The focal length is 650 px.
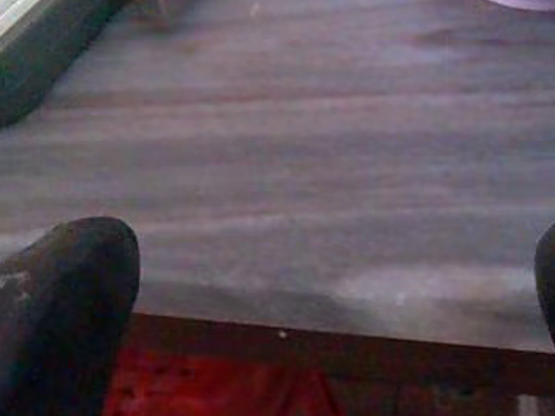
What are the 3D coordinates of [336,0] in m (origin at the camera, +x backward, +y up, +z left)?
(-0.259, 0.083, -0.024)

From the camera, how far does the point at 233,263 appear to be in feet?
0.513

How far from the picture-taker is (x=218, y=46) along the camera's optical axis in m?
0.241

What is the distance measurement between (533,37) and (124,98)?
0.463 feet

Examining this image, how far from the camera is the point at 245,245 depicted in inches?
6.28

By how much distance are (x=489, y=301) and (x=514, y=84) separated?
3.42 inches

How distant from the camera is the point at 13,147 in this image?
205 millimetres

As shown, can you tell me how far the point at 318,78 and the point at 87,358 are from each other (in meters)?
0.153

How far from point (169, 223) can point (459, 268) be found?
0.074 metres

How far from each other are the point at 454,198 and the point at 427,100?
47 millimetres

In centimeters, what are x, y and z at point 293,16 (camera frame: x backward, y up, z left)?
(-25.3, 7.5, -0.6)

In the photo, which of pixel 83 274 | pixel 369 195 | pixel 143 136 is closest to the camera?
pixel 83 274

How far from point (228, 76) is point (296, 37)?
0.034 meters

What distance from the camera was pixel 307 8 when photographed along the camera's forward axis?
0.842 feet

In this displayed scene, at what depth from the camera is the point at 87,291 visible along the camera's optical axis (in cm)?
8.1

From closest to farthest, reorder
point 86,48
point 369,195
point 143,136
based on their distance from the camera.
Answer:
point 369,195 < point 143,136 < point 86,48

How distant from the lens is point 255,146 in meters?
0.191

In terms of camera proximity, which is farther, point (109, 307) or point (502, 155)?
point (502, 155)

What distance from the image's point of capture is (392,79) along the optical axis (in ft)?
0.686

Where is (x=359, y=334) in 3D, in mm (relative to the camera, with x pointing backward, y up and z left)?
(-153, -30, -20)

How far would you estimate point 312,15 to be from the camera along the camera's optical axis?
0.825ft

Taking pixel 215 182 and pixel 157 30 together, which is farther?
pixel 157 30
